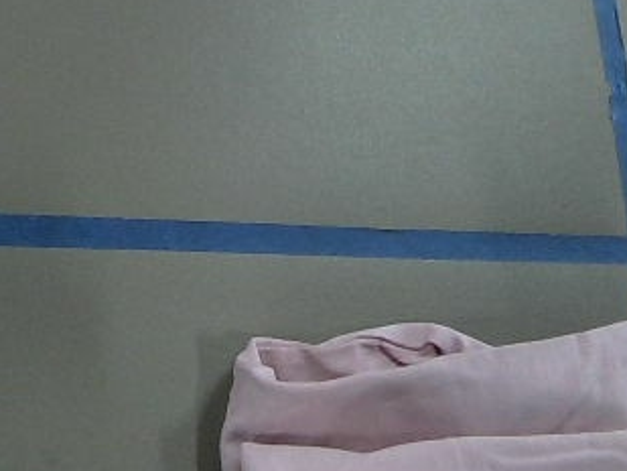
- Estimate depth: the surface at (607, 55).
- Around 0.35 metres.
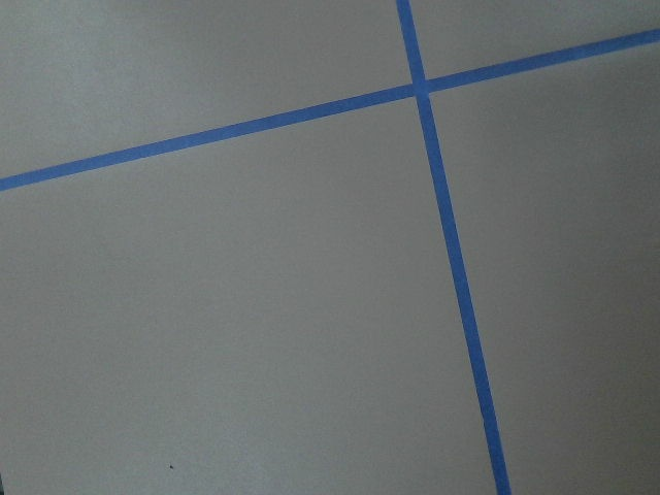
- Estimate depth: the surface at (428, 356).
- Around 0.36 metres.
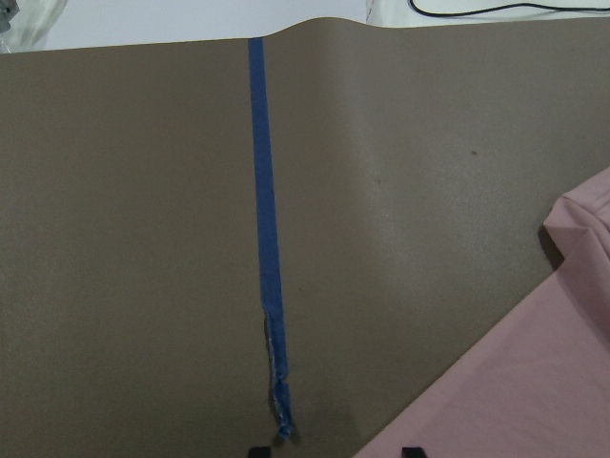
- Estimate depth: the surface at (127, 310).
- Around 0.21 metres.
